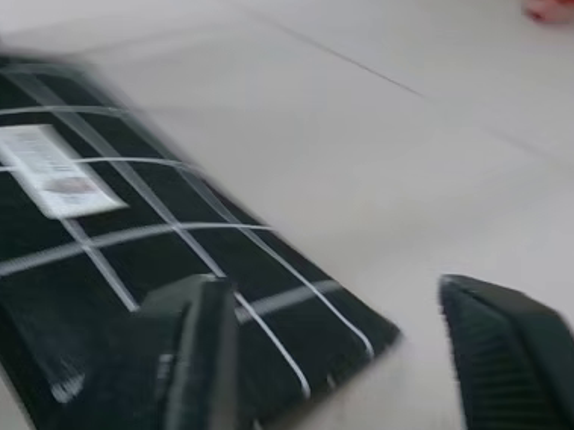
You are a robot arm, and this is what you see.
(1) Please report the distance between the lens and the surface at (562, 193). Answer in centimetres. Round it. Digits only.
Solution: 26
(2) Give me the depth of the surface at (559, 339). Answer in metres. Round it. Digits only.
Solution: 0.07
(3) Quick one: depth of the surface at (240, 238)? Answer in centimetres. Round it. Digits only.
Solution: 22
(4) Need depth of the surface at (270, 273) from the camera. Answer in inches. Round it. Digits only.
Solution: 8
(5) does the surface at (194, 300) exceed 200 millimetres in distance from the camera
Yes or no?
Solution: No
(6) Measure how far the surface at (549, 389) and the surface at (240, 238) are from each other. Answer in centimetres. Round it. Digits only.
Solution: 16
